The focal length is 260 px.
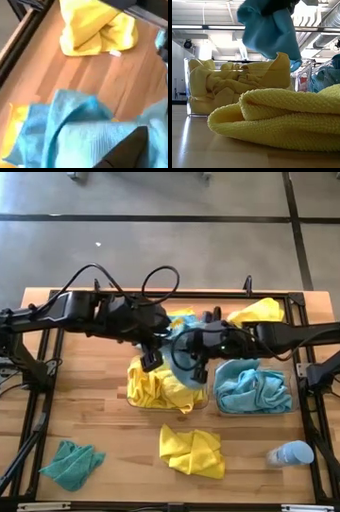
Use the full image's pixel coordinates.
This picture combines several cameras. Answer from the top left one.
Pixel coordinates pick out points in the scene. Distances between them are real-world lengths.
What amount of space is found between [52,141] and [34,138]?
3.6 centimetres

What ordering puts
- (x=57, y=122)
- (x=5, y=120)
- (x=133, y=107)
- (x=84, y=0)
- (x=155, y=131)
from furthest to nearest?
(x=84, y=0) → (x=5, y=120) → (x=133, y=107) → (x=57, y=122) → (x=155, y=131)

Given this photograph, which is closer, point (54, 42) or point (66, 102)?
point (66, 102)

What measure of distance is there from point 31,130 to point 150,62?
0.255m

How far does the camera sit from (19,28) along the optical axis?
602mm

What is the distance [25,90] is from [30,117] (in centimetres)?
8.6

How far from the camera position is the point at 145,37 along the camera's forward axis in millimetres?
544

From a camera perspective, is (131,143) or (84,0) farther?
(84,0)

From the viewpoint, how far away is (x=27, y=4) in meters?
0.621

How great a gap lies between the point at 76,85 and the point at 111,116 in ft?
0.363

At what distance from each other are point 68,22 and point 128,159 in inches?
19.16

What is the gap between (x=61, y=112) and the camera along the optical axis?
1.453ft

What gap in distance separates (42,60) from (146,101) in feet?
0.758

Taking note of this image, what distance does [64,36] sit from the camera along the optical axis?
1.749ft

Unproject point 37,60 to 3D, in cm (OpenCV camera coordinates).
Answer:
(-9.0, -4.7, 57.0)

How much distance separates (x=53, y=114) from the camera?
0.447 meters

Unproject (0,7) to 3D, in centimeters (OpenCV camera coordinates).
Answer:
(-53.6, -50.9, 195.0)

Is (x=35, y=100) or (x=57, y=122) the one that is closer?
(x=57, y=122)

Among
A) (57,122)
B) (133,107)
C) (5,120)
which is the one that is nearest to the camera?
(57,122)

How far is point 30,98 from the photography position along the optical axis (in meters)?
0.531

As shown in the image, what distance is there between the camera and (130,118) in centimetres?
46.6

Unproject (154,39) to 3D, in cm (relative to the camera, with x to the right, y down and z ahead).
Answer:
(14.9, -9.5, 53.6)

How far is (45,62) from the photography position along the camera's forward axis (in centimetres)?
56.4
